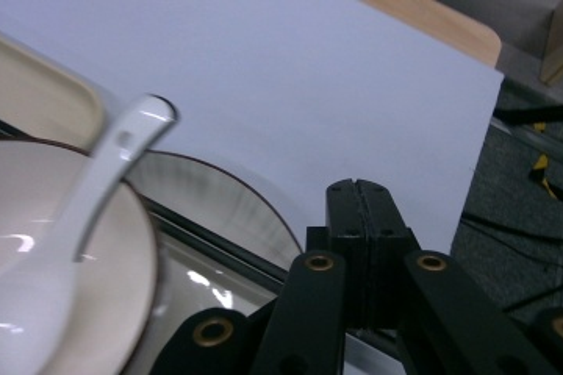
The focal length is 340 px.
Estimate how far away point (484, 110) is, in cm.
27.9
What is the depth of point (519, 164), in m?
1.095
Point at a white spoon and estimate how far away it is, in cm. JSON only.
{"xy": [33, 283], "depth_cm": 12.5}
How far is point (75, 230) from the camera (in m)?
0.120
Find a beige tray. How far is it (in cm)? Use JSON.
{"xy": [46, 102], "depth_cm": 20.7}
